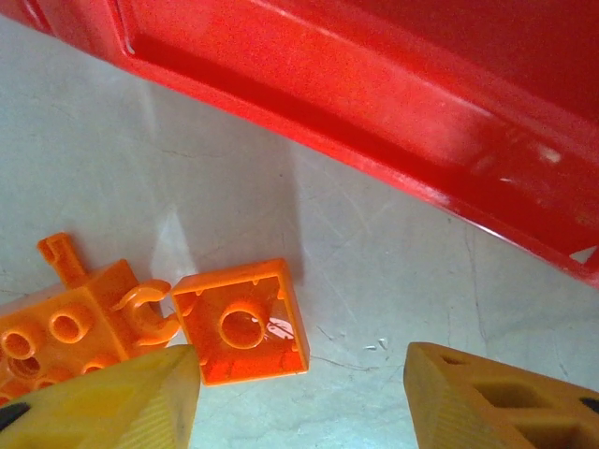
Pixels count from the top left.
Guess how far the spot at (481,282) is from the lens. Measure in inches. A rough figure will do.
Around 4 in.
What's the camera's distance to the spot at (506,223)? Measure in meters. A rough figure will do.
Around 0.07 m.
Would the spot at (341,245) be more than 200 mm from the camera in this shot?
Nope.
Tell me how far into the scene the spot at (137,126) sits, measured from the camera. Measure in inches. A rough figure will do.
Around 4 in.
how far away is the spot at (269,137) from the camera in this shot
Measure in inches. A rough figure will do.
Around 4 in.
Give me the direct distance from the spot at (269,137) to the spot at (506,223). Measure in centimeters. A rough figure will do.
Around 6 cm.
